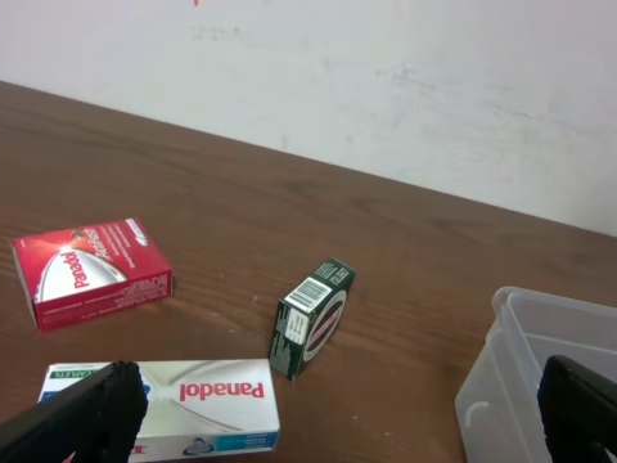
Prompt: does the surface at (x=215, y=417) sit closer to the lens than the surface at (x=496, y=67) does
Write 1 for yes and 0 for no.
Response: 1

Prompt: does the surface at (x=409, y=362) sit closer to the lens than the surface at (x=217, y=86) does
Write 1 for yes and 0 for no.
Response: 1

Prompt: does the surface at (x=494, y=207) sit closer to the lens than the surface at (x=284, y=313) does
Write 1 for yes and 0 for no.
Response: 0

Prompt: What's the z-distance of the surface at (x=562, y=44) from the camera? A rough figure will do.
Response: ~0.49 m

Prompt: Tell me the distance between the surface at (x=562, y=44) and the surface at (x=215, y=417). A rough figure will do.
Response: ~0.56 m

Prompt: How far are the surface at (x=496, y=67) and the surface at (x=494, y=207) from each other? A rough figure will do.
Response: ~0.20 m

